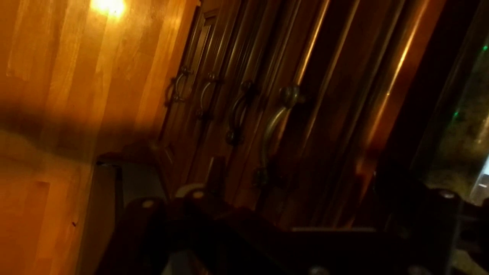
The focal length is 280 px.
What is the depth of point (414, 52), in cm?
17.5
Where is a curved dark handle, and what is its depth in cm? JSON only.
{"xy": [233, 135], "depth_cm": 40.9}
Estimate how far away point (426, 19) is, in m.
0.172
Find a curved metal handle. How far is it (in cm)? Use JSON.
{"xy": [211, 76], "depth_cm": 54.3}
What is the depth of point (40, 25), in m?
0.769
